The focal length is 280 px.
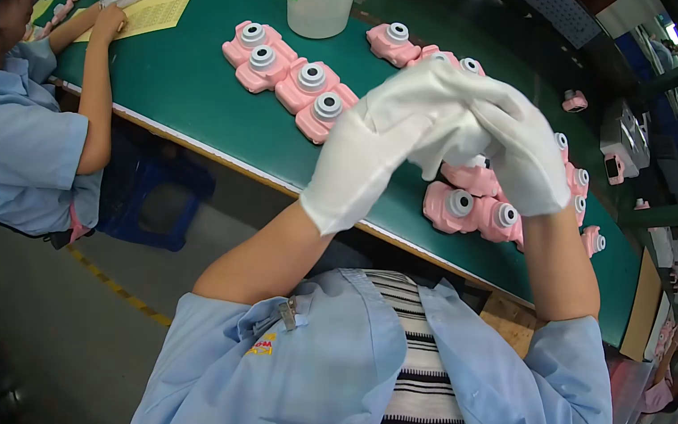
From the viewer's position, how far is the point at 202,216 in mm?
1028

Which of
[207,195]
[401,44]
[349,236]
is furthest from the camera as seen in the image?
[207,195]

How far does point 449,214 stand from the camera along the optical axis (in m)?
0.330

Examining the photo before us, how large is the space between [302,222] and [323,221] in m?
0.028

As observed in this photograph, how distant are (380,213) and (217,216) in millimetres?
960

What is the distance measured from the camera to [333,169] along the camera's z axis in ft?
0.661

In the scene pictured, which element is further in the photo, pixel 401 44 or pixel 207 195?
pixel 207 195

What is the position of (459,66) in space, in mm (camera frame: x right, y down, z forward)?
(181, -226, 348)

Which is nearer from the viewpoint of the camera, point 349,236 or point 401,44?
point 401,44

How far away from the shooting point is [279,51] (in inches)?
12.75

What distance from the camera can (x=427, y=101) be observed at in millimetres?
191

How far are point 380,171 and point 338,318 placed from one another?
0.413ft

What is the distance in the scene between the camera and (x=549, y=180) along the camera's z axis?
0.549 feet

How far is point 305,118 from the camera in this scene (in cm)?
32.5

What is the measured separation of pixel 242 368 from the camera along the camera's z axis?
166 millimetres

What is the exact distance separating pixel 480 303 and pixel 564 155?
18.71 inches

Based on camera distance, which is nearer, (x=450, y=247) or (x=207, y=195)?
(x=450, y=247)

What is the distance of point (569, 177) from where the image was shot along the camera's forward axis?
39.0 cm

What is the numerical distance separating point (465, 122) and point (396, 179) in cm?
16.9

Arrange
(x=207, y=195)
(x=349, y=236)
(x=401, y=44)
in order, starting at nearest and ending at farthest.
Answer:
(x=401, y=44) < (x=349, y=236) < (x=207, y=195)

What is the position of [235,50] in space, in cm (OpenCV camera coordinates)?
(-14.5, -22.6, 31.5)

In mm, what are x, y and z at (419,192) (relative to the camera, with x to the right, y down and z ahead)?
(108, -27, 356)

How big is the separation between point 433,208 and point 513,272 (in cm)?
18.9
